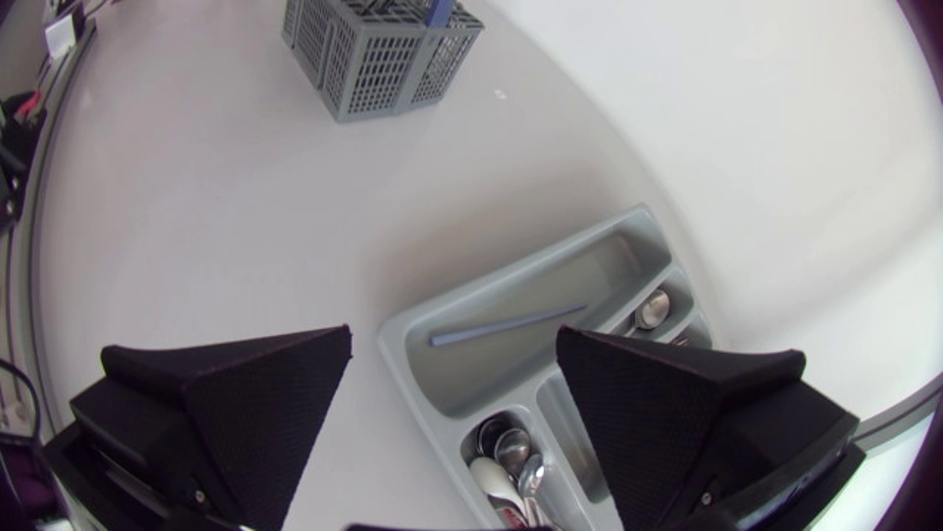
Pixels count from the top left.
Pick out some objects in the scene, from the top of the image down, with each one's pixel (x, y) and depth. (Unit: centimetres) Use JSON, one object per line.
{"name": "gray cutlery basket", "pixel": [363, 64], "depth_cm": 26.4}
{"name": "gray cutlery tray", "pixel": [610, 266], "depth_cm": 37.8}
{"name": "metal spoon", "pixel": [654, 309], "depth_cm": 35.0}
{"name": "metal spoon", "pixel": [513, 447], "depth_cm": 21.2}
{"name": "metal spoon", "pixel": [489, 477], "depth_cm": 20.1}
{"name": "metal spoon", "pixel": [529, 481], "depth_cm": 20.7}

